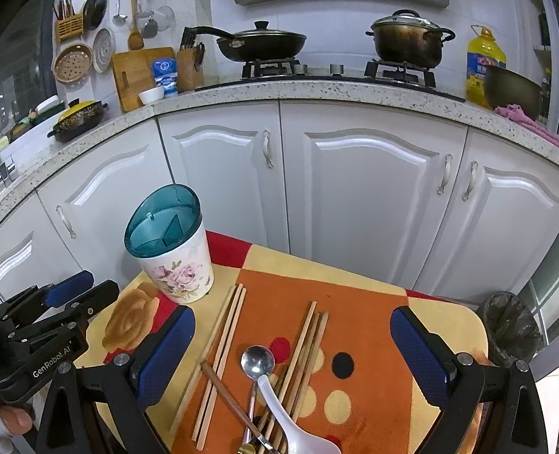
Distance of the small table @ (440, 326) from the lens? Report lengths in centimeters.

25.2cm

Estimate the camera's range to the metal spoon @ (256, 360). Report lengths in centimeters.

23.4cm

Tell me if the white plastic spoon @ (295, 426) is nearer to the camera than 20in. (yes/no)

yes

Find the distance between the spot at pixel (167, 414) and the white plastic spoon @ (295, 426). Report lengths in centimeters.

15.4cm

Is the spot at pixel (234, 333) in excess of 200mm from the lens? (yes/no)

yes

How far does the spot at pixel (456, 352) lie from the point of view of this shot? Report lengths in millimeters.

215mm

